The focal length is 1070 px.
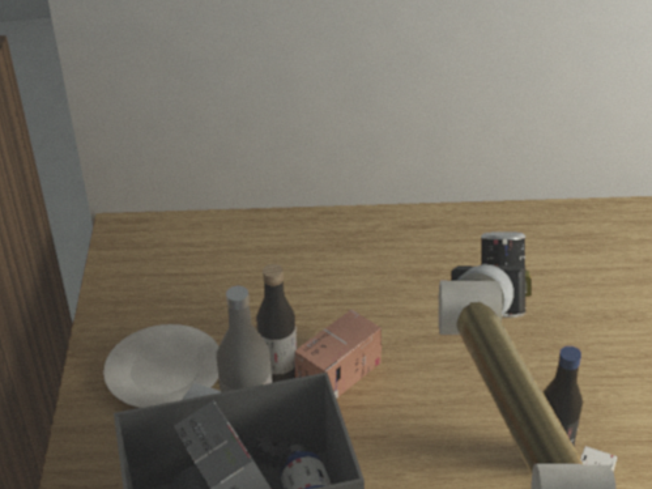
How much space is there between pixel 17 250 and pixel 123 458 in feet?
1.998

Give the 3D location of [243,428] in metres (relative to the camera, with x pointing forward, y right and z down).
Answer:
(1.548, -0.119, 0.264)

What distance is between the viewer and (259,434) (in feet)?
5.133

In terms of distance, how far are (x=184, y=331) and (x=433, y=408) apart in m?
0.442

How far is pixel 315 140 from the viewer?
2011 mm

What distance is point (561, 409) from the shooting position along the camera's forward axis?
1.494 m

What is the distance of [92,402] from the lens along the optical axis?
171.7 cm

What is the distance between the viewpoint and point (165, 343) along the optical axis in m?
1.809

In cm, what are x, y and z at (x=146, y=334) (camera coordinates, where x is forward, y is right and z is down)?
(181.7, -30.1, 15.1)

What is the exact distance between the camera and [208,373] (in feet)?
5.729

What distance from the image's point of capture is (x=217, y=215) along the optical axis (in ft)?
6.857

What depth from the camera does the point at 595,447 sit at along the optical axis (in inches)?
63.97

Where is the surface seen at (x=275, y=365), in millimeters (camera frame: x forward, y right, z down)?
(1690, -80, 190)

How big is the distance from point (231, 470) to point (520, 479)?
467mm

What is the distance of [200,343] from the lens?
180.0 centimetres
